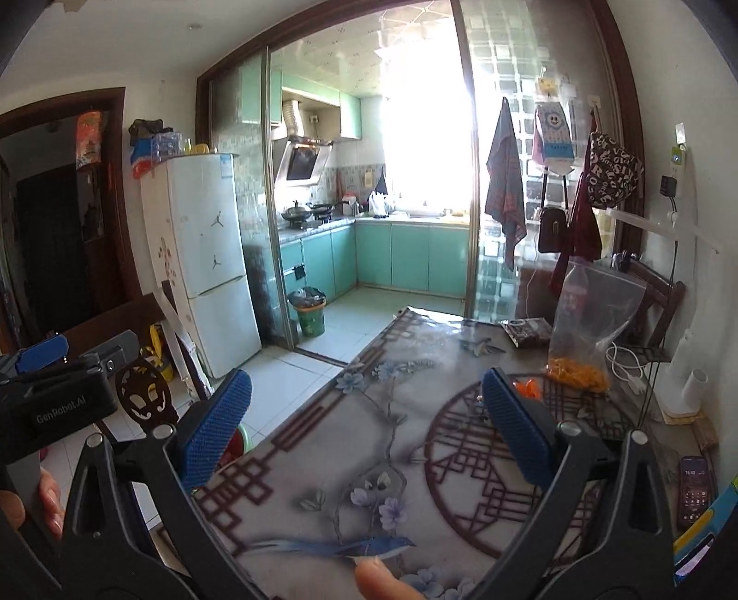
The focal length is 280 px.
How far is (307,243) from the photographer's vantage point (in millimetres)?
2436

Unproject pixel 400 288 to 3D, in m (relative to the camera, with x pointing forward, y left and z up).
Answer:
(3.076, -0.358, 0.013)

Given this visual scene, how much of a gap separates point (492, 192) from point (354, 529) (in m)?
1.173

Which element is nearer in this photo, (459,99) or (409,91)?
(459,99)

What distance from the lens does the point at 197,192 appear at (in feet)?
4.547

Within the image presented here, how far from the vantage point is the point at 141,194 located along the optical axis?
4.750 feet

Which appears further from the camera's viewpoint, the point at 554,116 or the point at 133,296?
the point at 133,296

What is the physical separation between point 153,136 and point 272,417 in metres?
1.901

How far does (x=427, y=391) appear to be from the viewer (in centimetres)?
53.3

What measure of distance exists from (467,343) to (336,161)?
10.982 ft

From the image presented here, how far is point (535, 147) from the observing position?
882mm

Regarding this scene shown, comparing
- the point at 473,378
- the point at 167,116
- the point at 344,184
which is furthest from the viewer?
the point at 344,184

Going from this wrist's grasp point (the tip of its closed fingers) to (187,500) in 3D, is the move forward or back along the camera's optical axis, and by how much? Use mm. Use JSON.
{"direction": "back", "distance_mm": 87}

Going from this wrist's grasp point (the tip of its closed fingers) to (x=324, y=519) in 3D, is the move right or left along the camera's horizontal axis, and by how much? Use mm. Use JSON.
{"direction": "left", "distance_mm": 59}

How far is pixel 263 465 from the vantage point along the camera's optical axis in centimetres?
36.6

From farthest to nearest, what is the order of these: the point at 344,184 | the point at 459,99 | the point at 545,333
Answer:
the point at 344,184 → the point at 459,99 → the point at 545,333

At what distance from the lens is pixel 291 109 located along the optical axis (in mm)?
2323

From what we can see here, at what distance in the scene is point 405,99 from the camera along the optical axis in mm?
2743

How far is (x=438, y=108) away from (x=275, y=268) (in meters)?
2.443

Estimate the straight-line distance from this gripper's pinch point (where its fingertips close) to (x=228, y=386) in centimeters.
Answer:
6.4

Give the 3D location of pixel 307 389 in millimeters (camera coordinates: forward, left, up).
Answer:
(1642, 367, -613)

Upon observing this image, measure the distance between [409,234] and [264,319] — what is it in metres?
1.617

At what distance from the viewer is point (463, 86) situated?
0.959 metres

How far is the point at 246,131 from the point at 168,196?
28.93 inches

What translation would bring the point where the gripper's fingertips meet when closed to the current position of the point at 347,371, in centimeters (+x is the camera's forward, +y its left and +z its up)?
(48.2, 4.7, -14.5)

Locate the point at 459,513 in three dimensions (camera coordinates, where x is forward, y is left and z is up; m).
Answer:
(0.276, -0.122, -0.300)

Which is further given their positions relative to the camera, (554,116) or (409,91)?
(409,91)
